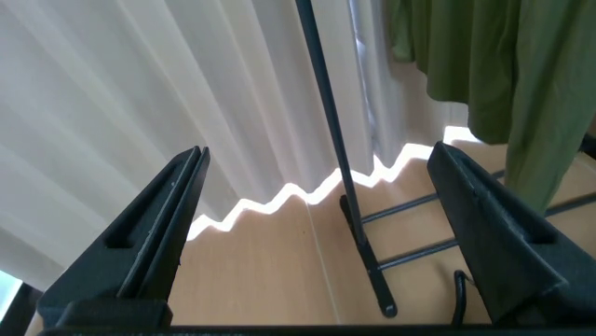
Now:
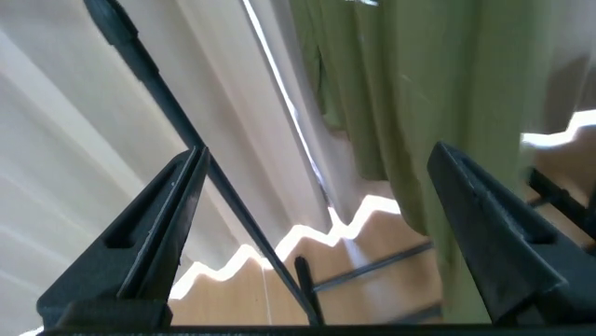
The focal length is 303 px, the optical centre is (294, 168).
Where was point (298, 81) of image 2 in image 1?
[373, 13]
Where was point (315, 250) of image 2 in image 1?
[357, 189]
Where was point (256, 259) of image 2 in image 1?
[300, 195]
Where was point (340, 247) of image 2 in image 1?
[381, 187]
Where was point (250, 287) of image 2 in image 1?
[296, 219]
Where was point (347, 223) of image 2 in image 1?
[389, 166]
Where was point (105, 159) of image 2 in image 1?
[191, 76]
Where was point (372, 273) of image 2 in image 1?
[412, 209]
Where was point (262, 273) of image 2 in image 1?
[306, 207]
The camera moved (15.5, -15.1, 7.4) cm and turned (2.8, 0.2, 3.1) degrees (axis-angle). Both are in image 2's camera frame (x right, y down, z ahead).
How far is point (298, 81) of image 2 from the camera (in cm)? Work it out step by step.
In image 1: (373, 13)
Lens distortion: small
With the camera's turn undone = (373, 13) rotated by (-2.8, -0.2, -3.1) degrees = (362, 27)
Shift in x = 362 - 298 = 64 px
Pixels from centre = 362 - 294 = 68 px
Depth = (focal length * move right - pixels from centre * move ahead) / shift = (303 * 15.5 - 68 * 7.4) / 64 = (4696.5 - 503.2) / 64 = 4193.3 / 64 = 65.5 cm
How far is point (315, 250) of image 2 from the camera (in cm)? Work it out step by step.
In image 1: (357, 189)
Lens distortion: small
With the camera's turn undone = (357, 189) rotated by (-2.8, -0.2, -3.1) degrees = (358, 200)
Shift in y = 200 - 250 = -50 px
Pixels from centre = 200 - 168 = 32 px
Depth = (focal length * move down - pixels from centre * move ahead) / shift = (303 * (-15.1) - 32 * 7.4) / (-50) = (-4575.3 - 236.8) / (-50) = -4812.1 / (-50) = 96.2 cm
